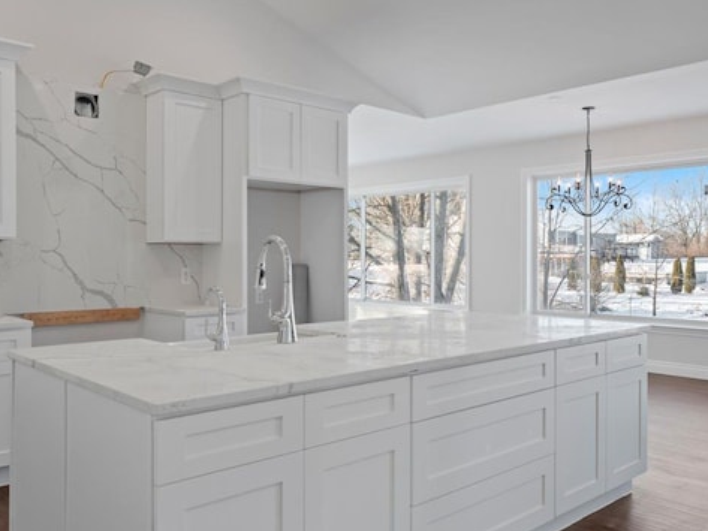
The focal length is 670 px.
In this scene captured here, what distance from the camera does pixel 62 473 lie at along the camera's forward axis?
1.95 meters

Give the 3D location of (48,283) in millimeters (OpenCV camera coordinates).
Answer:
(-1843, 108, 4093)

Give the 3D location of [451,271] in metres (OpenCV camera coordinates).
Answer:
(1.24, 0.08, 8.45)

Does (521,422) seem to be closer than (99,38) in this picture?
Yes

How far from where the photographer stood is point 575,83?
16.2 feet

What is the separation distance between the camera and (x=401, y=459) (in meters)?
2.06

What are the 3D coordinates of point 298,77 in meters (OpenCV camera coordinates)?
(-0.44, -1.51, 5.34)

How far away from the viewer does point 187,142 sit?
442 cm

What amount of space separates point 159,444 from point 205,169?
3221mm

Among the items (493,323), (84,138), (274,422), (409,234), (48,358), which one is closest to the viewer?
(274,422)

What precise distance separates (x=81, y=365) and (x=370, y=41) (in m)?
3.92

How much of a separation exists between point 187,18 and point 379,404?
3757 millimetres

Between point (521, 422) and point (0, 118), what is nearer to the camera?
point (521, 422)

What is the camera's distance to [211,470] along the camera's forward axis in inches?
63.2

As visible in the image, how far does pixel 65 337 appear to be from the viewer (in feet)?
13.7

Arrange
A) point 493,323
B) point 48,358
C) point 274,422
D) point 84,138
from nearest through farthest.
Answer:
point 274,422 < point 48,358 < point 493,323 < point 84,138

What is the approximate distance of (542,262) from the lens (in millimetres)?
7495

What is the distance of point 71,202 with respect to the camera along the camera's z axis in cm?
416

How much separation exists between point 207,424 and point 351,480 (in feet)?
1.73

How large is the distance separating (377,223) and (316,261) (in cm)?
436

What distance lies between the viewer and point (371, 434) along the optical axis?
6.50 feet

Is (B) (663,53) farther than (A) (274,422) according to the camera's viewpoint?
Yes

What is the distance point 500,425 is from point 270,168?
8.73 feet
